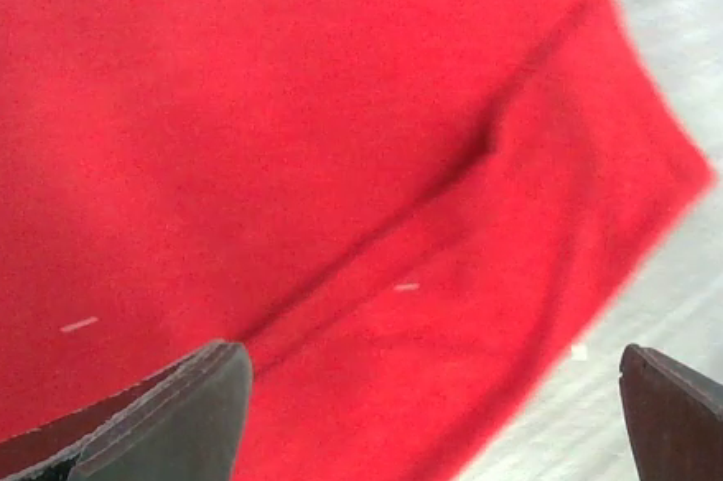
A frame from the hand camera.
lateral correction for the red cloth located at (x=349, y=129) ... left
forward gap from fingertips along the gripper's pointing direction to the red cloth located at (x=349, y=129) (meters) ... 0.150
